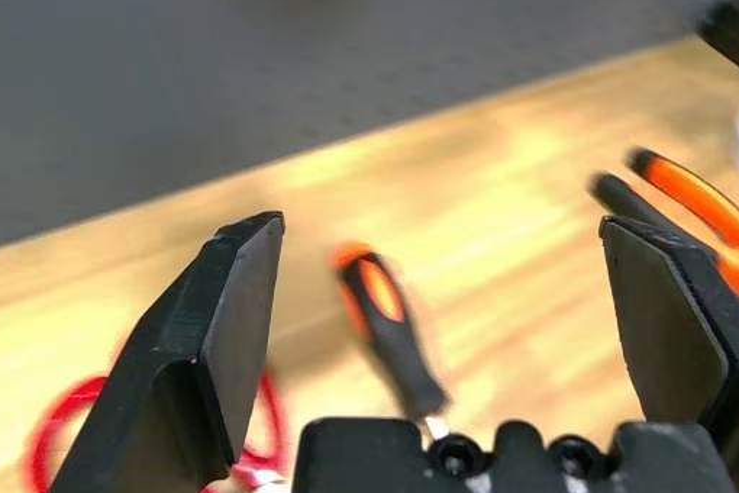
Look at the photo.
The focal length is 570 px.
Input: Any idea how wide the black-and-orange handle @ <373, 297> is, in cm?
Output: Approximately 2.2 centimetres.
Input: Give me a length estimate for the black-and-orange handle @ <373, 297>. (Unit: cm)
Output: About 8.6 centimetres, I think.
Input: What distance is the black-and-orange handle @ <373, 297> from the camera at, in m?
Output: It's about 0.254 metres away.
